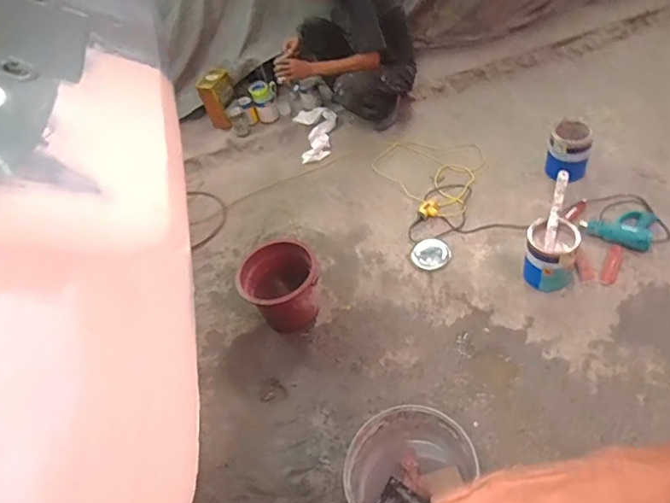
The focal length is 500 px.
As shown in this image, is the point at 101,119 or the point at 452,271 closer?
the point at 101,119

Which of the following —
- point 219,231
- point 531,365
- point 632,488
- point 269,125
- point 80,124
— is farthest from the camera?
point 269,125

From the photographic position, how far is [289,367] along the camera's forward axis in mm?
1740

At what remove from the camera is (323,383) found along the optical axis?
157.6 cm

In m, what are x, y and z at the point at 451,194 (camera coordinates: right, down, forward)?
(0.478, -0.233, 1.983)

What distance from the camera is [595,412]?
136.8 centimetres

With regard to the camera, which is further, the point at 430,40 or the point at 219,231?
the point at 430,40

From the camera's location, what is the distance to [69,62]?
1.836ft

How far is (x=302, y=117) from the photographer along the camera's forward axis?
241.9 cm

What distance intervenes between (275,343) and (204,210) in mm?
799

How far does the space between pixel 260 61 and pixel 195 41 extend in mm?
322

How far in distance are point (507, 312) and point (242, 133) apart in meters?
1.532

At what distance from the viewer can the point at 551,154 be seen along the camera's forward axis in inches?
73.48

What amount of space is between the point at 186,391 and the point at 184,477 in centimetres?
5.6

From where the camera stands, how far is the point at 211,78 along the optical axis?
231.2 cm

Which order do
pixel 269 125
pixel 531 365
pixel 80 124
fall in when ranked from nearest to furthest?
pixel 80 124 → pixel 531 365 → pixel 269 125

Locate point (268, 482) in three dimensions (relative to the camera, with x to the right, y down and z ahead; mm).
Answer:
(-184, 652, 1430)

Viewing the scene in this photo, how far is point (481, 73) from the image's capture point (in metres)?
2.490

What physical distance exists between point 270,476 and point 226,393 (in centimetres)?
29.6

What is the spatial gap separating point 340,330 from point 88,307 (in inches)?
49.79

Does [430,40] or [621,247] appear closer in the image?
[621,247]

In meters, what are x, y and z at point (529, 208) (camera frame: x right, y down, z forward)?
(0.755, -0.165, 1.866)

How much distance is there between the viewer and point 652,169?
1.931 meters
